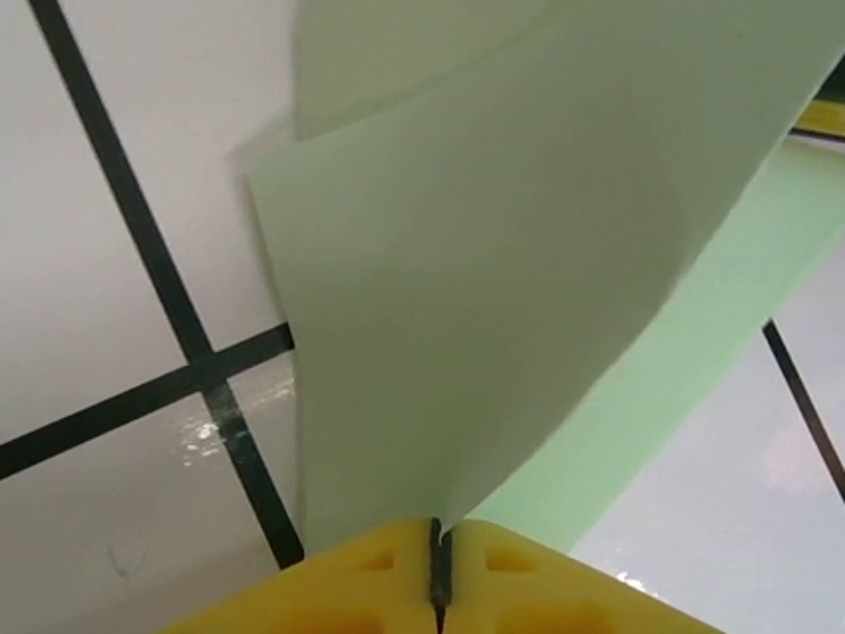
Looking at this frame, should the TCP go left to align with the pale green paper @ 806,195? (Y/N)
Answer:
N
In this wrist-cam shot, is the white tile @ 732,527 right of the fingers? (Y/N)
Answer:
Y
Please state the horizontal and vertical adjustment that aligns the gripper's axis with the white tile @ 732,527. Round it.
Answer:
0.05 metres to the right; 0.03 metres down
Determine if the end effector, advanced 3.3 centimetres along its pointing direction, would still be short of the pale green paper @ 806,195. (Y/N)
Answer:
Y
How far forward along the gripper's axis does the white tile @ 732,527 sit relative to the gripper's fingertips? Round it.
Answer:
Roughly 0.04 metres
